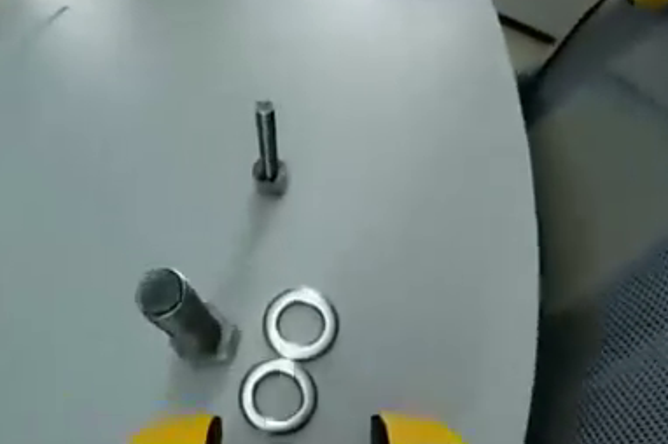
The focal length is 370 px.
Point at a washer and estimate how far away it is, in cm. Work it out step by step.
Position in the image: (306, 298)
Opposite edges: (274, 298), (326, 350)
Apparent size = sqrt((326 - 274)^2 + (350 - 298)^2) = 74 px
Actual size: about 3.6 cm
Depth = focal length * actual size / apparent size = 370 * 3.6 / 74 = 18.0 cm
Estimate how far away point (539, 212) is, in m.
0.22
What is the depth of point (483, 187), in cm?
21.6
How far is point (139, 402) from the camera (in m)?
0.16
